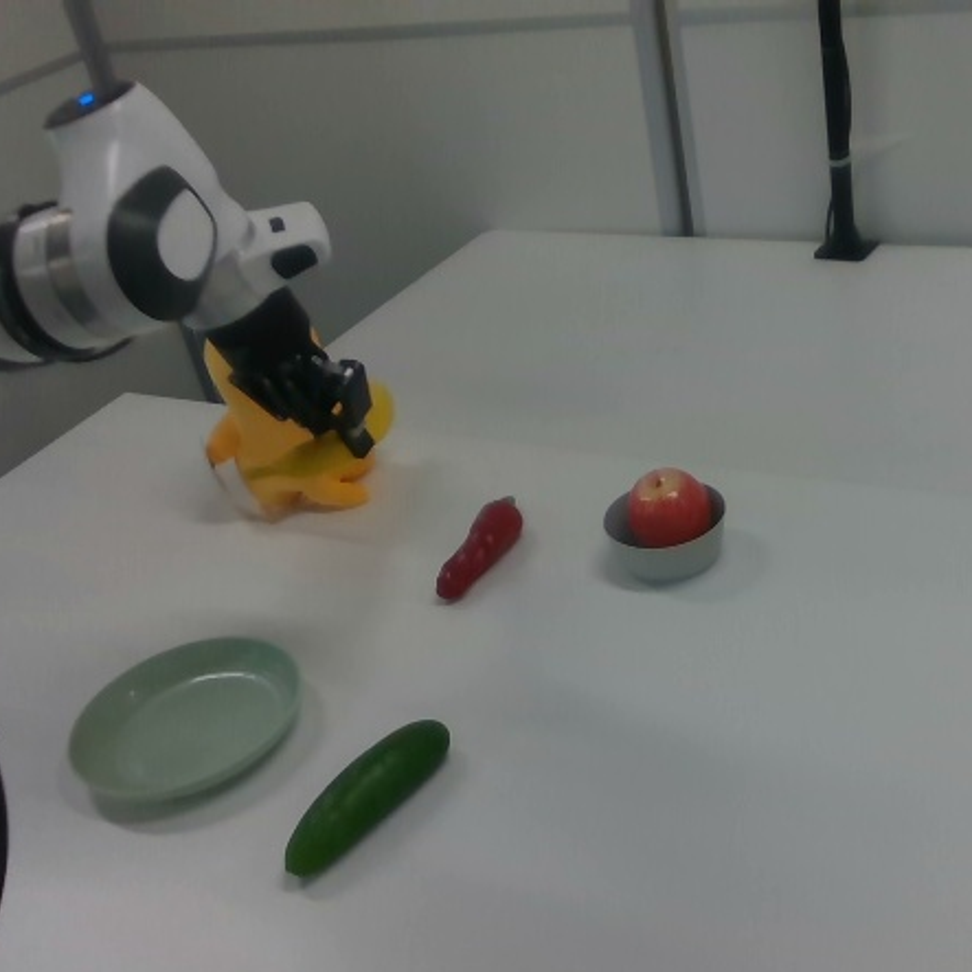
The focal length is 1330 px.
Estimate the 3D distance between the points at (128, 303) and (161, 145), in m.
0.124
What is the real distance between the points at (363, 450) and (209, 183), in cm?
27.4
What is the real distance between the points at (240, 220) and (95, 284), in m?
0.152
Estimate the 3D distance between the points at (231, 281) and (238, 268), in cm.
1.1
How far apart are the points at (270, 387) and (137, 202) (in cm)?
24.1
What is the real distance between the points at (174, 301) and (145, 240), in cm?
4.4
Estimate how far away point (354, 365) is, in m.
1.072
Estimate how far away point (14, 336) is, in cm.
89.6
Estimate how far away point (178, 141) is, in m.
0.933
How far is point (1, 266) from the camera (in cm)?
88.2
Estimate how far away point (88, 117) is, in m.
0.889
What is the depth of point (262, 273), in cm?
99.8
